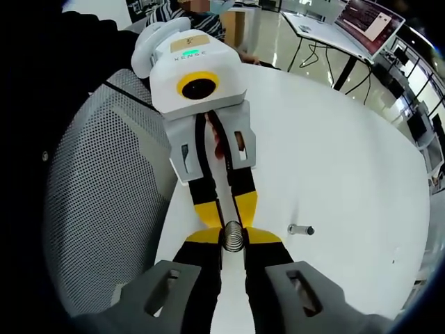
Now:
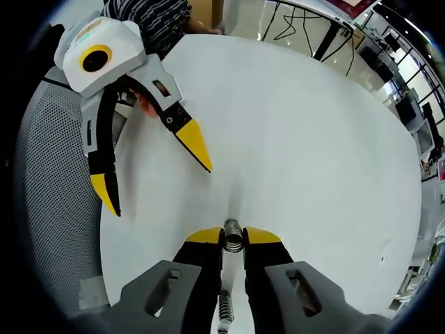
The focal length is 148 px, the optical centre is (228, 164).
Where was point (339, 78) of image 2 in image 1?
[358, 108]
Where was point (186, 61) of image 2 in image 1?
hidden
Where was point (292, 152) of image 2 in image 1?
[329, 174]
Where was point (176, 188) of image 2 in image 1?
hidden
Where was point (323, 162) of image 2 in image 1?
[349, 181]
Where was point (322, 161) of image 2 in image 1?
[348, 180]
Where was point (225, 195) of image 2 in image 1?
[287, 205]
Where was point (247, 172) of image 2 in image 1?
[301, 189]
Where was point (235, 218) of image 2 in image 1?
[294, 222]
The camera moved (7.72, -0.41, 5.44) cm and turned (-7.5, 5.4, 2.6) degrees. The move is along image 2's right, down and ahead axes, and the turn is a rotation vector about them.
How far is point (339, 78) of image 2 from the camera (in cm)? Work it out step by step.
Match in image 1: (358, 108)
Lens distortion: too large to triangulate
Depth ≈ 25.7 cm
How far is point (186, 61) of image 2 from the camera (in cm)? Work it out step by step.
Match in image 1: hidden, so can't triangulate
Depth ≈ 22.8 cm
